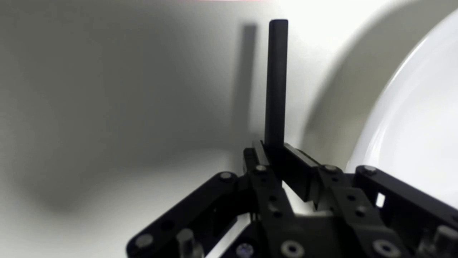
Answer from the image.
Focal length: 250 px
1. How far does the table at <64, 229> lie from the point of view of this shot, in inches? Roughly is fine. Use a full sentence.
Measured from the camera, the table at <64, 229> is 8 inches away.
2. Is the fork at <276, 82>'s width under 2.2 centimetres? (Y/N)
Y.
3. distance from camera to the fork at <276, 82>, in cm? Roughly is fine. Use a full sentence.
From where the picture was taken, the fork at <276, 82> is about 14 centimetres away.
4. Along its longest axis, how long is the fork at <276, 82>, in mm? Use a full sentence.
The longest side of the fork at <276, 82> is approximately 74 millimetres.
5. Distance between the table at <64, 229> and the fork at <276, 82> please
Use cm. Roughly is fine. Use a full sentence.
The fork at <276, 82> lies at a distance from the table at <64, 229> of about 20 centimetres.
